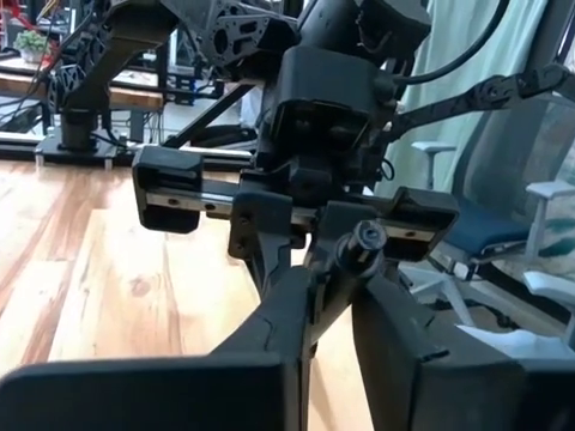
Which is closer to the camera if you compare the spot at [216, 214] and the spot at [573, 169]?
spot at [216, 214]
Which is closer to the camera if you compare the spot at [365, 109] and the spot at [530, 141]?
spot at [365, 109]
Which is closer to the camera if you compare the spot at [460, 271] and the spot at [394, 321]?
spot at [394, 321]
